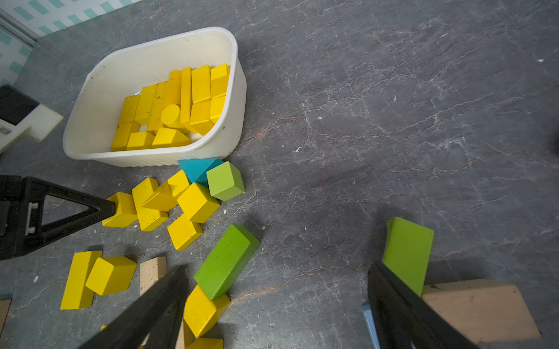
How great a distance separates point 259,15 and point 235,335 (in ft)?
1.418

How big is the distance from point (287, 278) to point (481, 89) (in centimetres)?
27.7

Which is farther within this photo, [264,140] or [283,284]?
[264,140]

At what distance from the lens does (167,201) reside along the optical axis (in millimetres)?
241

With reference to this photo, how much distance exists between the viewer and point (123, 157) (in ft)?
0.751

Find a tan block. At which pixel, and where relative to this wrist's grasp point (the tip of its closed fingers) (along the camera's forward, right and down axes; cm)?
[480, 308], offset (3.9, 14.1, 3.9)

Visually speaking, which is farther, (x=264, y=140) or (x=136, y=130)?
(x=136, y=130)

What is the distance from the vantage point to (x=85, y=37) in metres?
0.493

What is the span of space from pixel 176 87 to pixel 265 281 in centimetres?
27.5

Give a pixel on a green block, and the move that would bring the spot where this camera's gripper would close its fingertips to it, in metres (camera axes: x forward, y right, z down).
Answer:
(408,254), offset (0.059, 0.105, 0.012)

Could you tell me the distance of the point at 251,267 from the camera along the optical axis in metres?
0.211

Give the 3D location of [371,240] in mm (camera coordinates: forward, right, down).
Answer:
(190, 94, 65)

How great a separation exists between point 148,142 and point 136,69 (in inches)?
5.02

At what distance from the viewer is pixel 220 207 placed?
24.2 centimetres

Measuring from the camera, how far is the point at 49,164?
1.181 feet

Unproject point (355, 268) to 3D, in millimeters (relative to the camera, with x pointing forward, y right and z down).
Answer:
(186, 77, 88)

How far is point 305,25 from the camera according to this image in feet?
1.003

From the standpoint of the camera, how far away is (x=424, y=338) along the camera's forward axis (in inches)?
2.39

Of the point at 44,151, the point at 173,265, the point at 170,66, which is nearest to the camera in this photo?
the point at 173,265
